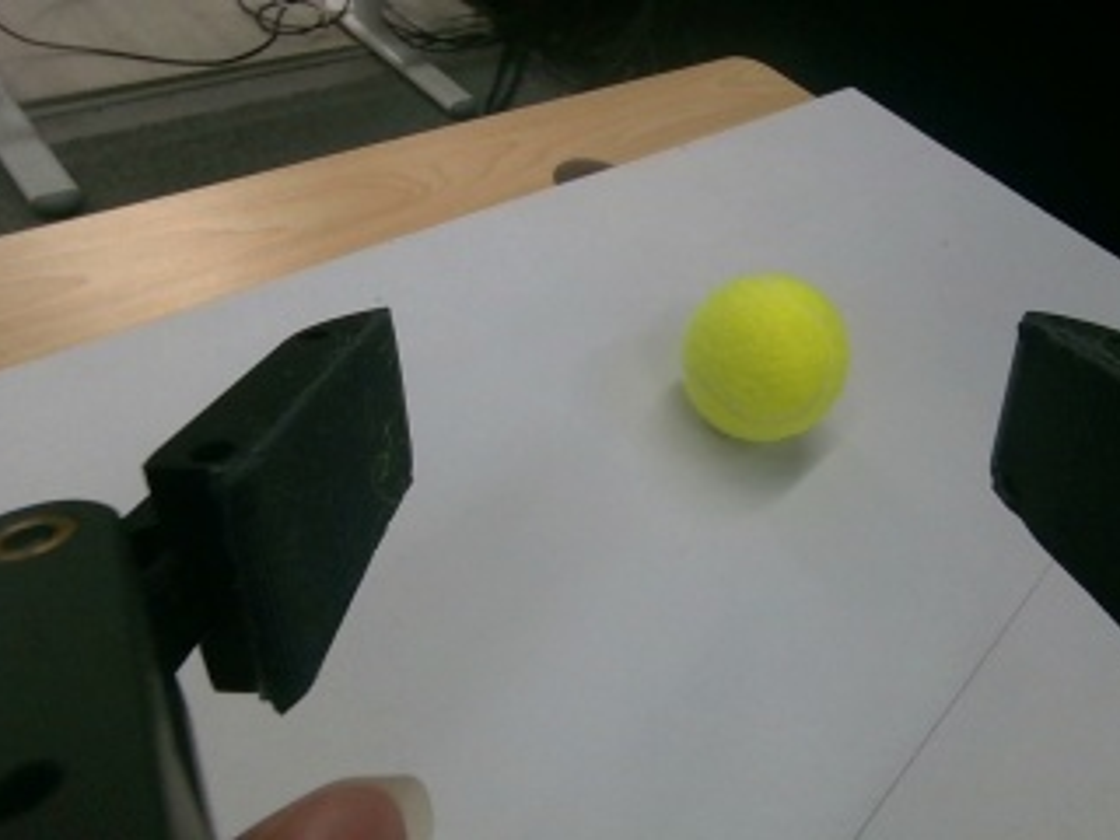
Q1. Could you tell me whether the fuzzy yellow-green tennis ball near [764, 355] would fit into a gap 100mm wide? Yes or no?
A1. yes

